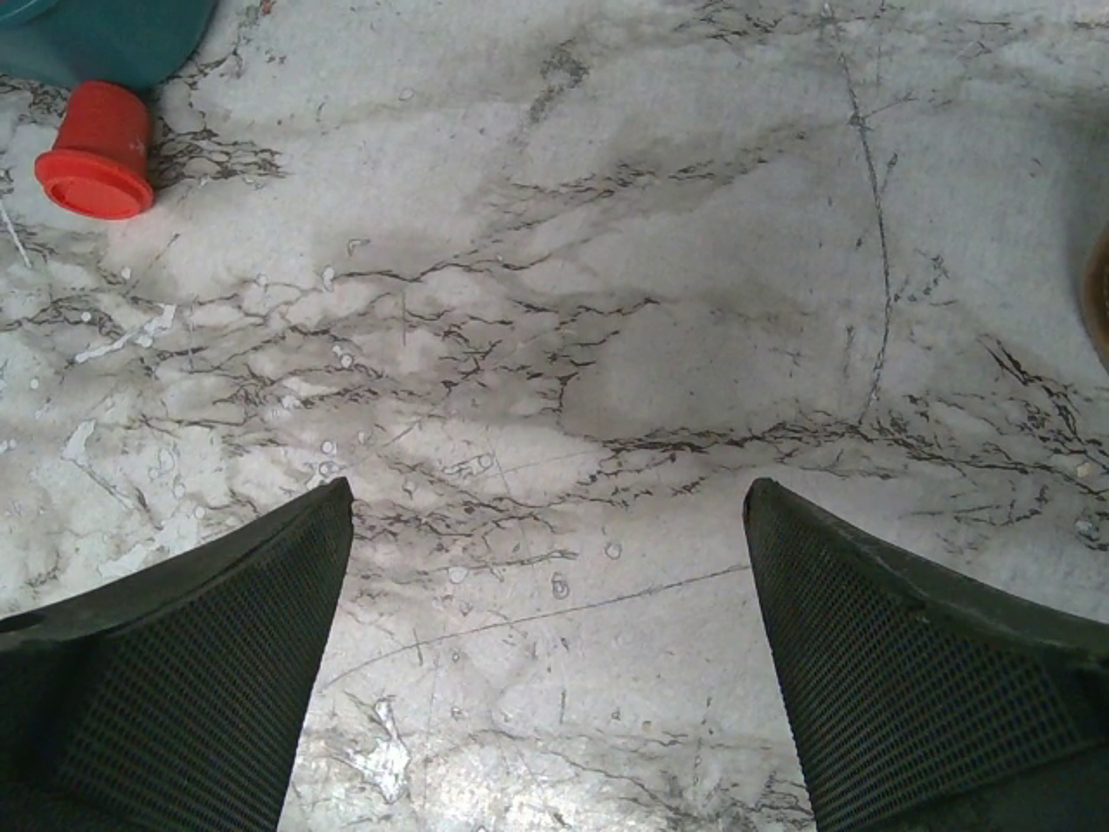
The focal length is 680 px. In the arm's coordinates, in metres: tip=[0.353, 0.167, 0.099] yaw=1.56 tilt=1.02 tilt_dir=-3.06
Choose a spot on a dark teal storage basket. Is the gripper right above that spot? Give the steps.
Dark teal storage basket: at (132, 44)
Where the gripper would land: (582, 507)
Error right in the image: about -0.156 m
Error up in the image: about 0.164 m
Image right, in the arm's axes = (cos(yaw), sin(yaw)) = (cos(1.56), sin(1.56)) = (0.011, 1.000)
Image up, in the arm's axes = (-sin(yaw), cos(yaw)) = (-1.000, 0.011)
Move = error right * image right + error up * image up = -0.156 * (0.011, 1.000) + 0.164 * (-1.000, 0.011) = (-0.166, -0.154) m
Target = tip + move = (0.353, 0.167) + (-0.166, -0.154) = (0.187, 0.013) m
Length of the move = sqrt((-0.166)^2 + (-0.154)^2) = 0.226 m
Lined up (within 0.02 m)? 0.226 >= 0.02, so no
